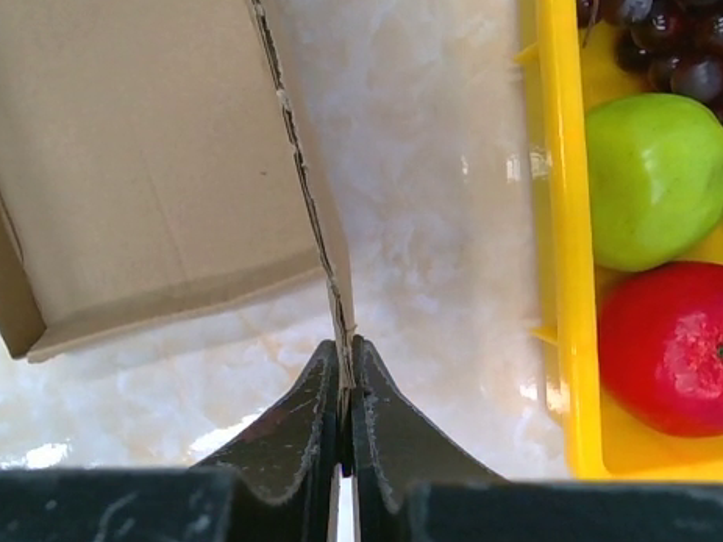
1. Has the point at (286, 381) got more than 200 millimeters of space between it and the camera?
yes
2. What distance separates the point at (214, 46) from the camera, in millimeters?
around 264 millimeters
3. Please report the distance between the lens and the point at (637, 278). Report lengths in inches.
around 10.2 inches
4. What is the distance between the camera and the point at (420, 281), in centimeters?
around 29.0 centimeters
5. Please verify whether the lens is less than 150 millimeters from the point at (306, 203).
no
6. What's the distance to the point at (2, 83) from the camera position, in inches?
around 10.1 inches
